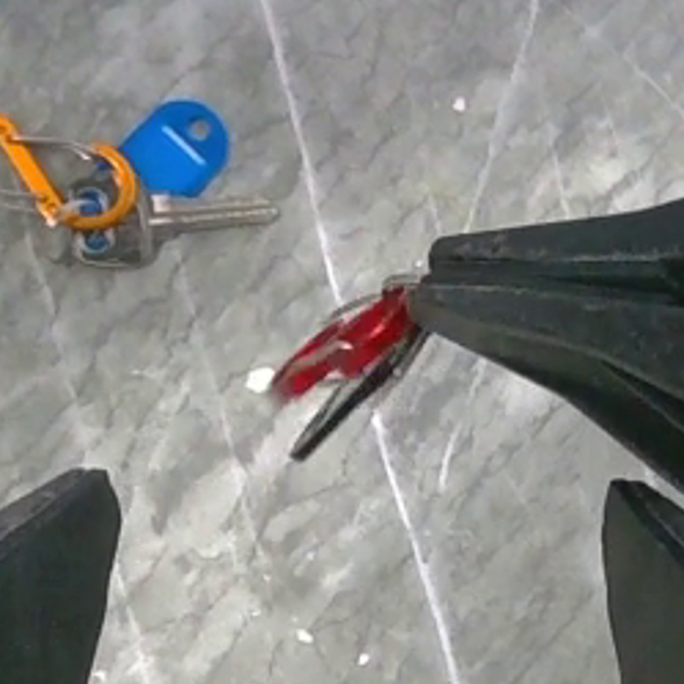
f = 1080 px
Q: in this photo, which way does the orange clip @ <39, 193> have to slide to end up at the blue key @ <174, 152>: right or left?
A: right
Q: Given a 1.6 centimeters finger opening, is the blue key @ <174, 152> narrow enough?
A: Nope
